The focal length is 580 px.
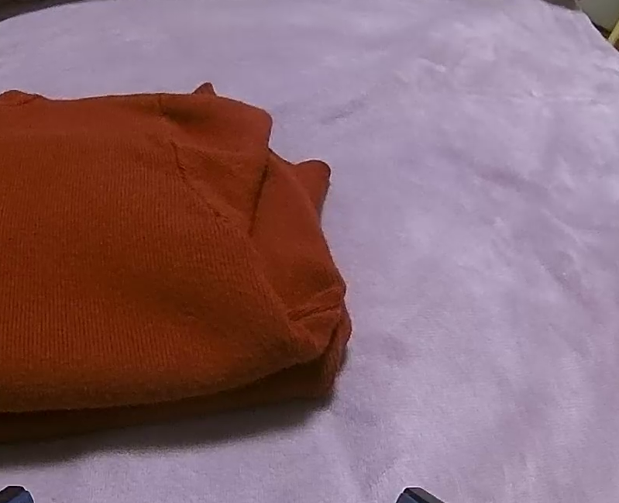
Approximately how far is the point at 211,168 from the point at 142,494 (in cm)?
16.5

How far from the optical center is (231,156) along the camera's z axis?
0.31 metres

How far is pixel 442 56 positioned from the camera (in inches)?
19.96

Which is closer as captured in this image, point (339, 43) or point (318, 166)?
point (318, 166)

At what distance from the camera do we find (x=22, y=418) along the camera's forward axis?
0.22m

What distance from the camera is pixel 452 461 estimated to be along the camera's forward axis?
0.24m

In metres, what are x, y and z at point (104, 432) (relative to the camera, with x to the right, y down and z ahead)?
(-0.088, 0.078, 0.231)

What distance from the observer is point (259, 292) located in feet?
0.75

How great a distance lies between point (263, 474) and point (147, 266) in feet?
0.33

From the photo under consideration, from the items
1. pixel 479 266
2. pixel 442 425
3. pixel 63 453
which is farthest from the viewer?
pixel 479 266

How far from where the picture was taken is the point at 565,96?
0.49 meters

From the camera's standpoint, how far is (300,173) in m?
0.35

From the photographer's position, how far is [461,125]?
43.1 centimetres

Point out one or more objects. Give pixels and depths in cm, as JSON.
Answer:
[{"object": "bed", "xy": [517, 220], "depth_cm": 36.1}, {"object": "folded garment", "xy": [91, 267], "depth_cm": 23.5}]

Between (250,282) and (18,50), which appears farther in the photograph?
(18,50)

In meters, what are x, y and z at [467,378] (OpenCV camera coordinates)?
(0.078, 0.059, 0.271)

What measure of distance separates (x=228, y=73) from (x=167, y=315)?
0.928 ft

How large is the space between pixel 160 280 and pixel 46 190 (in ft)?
0.28
